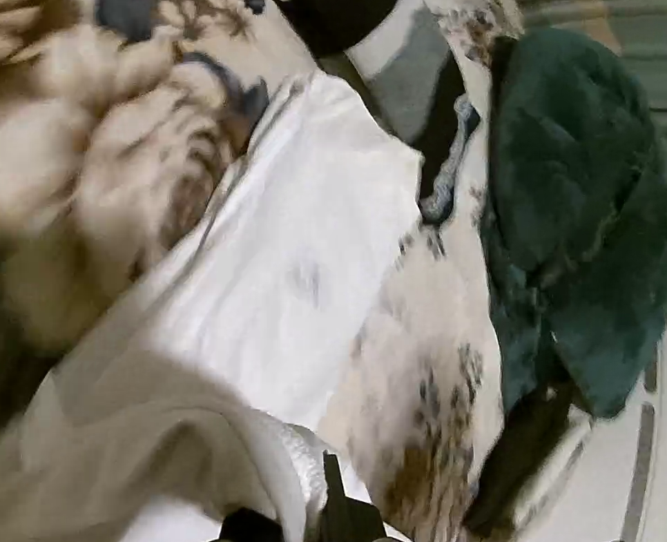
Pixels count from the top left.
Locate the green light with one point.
Not in the image

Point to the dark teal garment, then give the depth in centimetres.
584,218, 64.1 cm

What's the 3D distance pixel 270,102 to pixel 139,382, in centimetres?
20.2 cm

